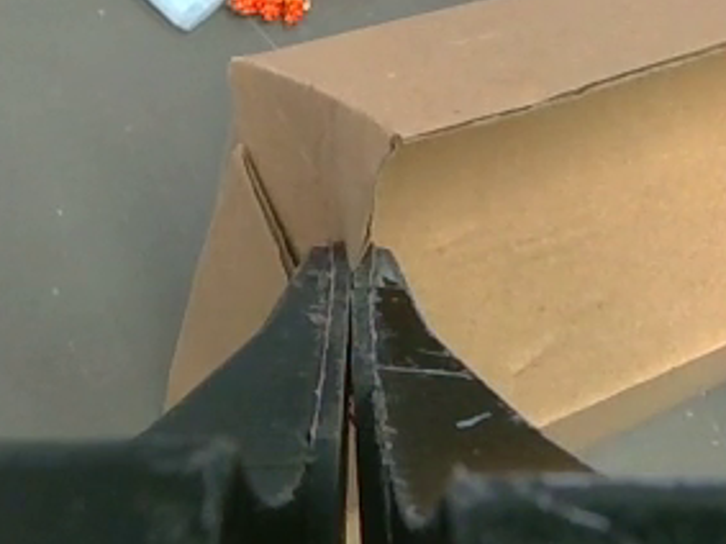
From the lens, the surface at (404, 416) is about 9 centimeters away.
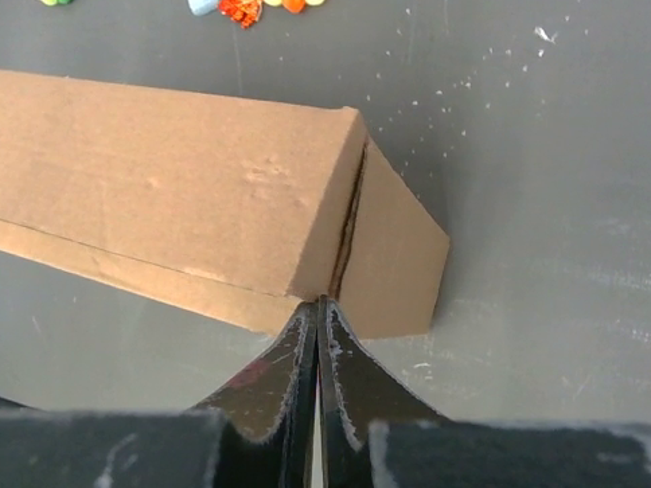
From the lens, the surface at (542, 74) is about 30 centimeters away.
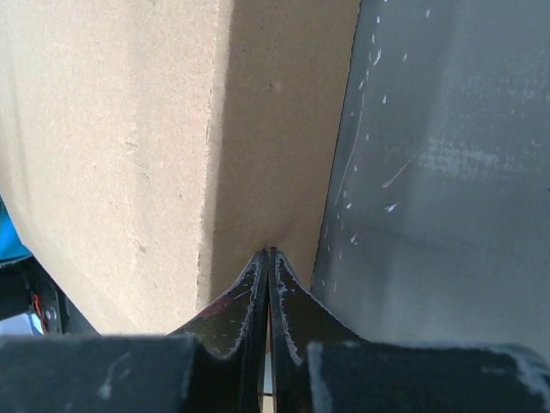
From the lens, the surface at (505, 91) is about 12 centimeters away.
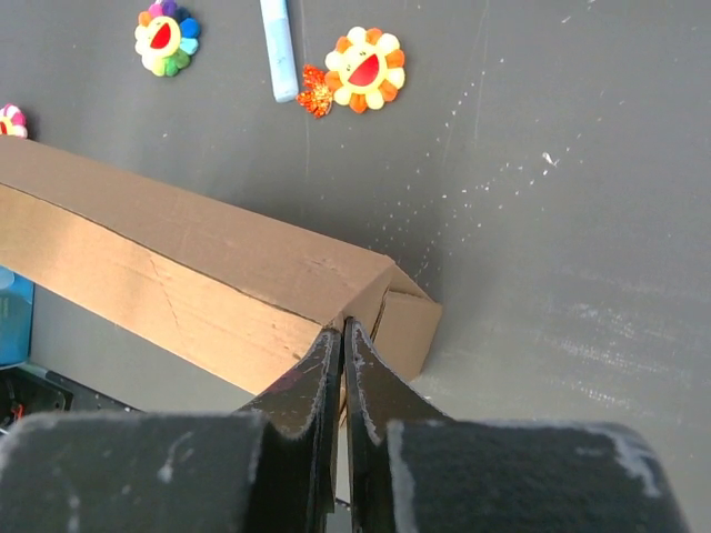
From the lens, the surface at (447, 332) is about 35 centimeters away.
